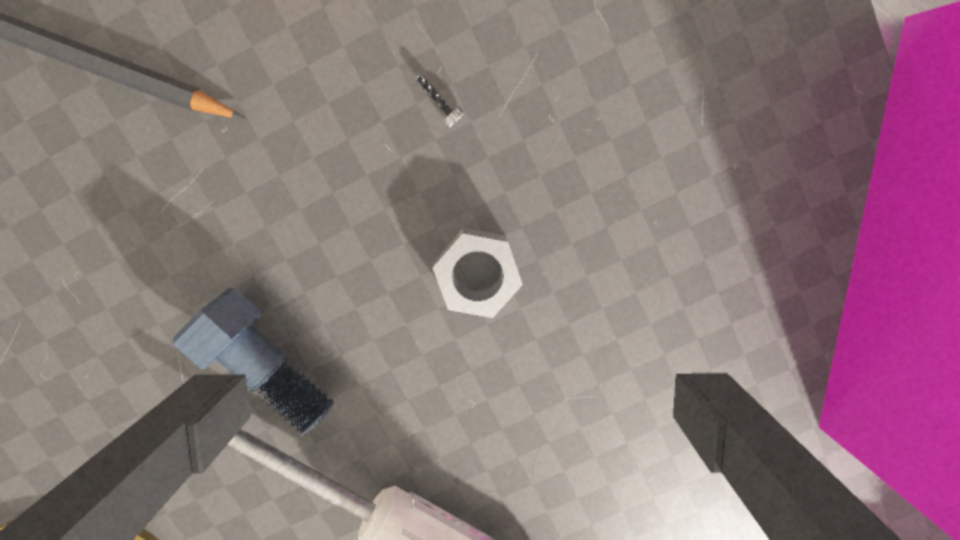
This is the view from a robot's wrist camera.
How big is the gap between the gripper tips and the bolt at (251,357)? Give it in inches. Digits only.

3.6

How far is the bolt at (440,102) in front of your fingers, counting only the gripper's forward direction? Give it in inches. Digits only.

2.9

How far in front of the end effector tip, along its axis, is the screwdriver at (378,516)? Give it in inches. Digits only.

2.2

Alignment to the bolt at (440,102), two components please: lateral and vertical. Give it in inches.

left: 0.4, up: 2.6

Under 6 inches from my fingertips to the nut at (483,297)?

yes

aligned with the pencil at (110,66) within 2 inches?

no

